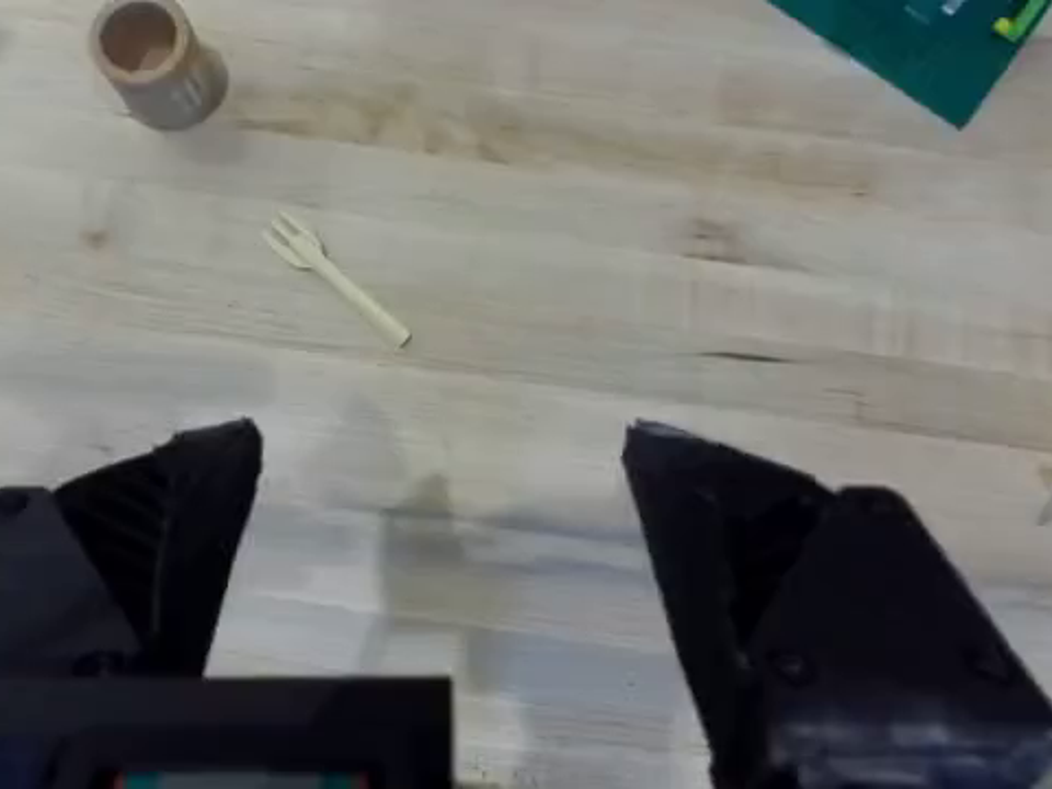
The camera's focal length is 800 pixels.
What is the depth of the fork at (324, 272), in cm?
50.6
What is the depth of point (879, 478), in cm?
48.0
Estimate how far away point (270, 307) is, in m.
0.49
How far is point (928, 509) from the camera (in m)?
0.48
